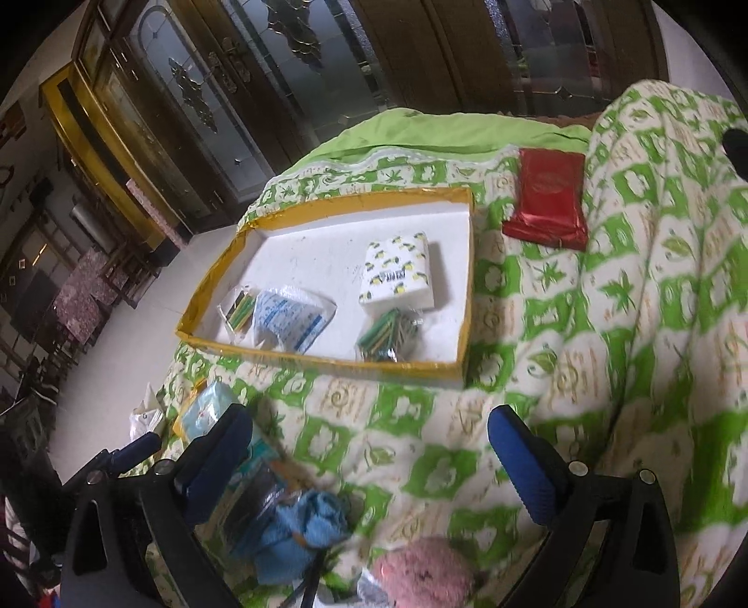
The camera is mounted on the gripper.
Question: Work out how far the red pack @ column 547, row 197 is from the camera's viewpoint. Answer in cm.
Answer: 20.8 centimeters

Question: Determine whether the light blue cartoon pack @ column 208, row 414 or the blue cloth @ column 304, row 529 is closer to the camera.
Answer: The blue cloth

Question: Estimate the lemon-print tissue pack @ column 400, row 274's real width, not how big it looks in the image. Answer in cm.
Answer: 5.4 centimeters

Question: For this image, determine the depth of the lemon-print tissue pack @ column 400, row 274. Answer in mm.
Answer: 212 millimeters

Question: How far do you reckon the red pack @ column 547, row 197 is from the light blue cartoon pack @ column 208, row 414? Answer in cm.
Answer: 34.2 centimeters

